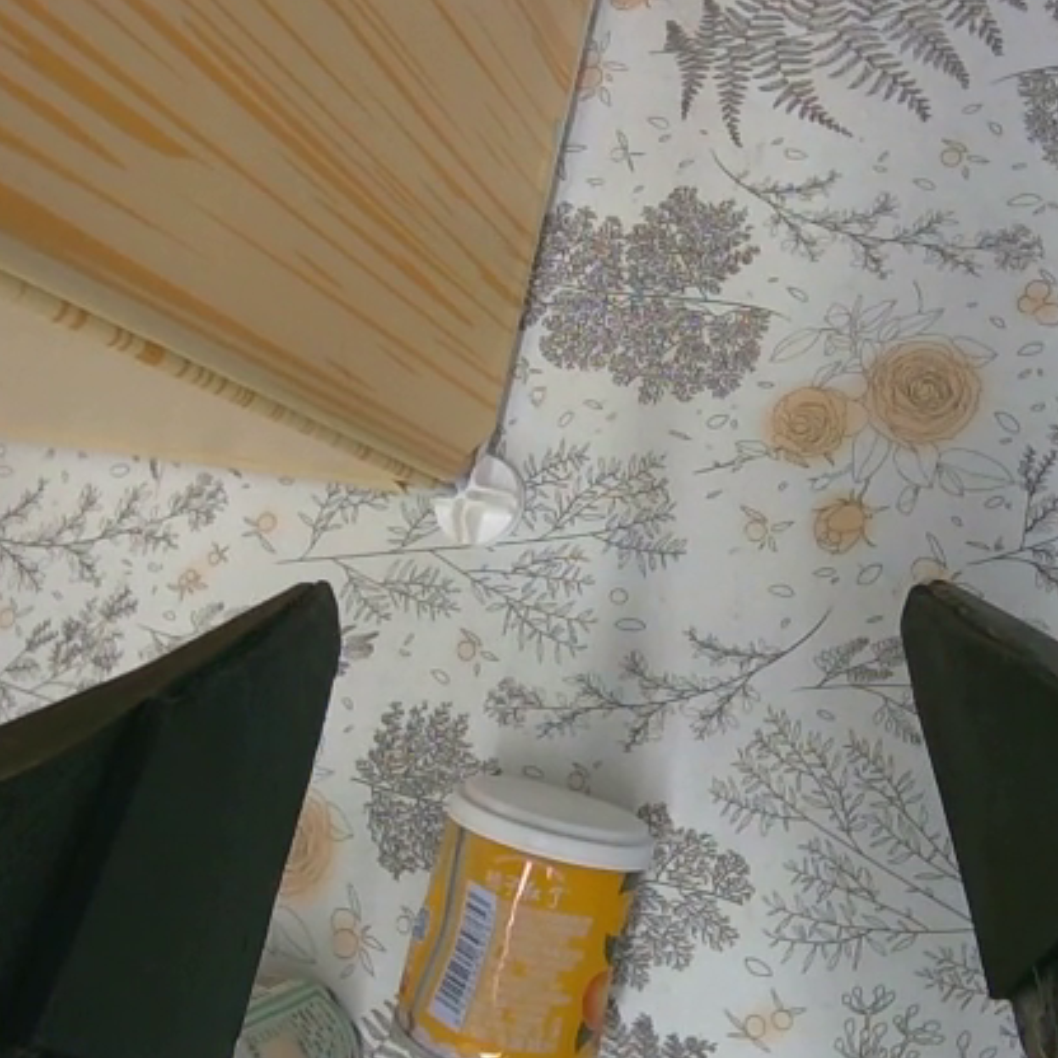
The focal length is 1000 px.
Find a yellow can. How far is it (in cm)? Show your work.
Pixel: (507, 970)
Opposite edges: (424, 906), (611, 958)
Size in pixels = √((611 - 424)² + (958 - 906)²) = 194 px
Physical size ≈ 5.8 cm
Depth = focal length · physical size / size in pixels = 1000 · 5.8 / 194 = 29.9 cm
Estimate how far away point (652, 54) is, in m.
0.419
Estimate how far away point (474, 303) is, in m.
0.357
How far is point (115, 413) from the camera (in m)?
0.315
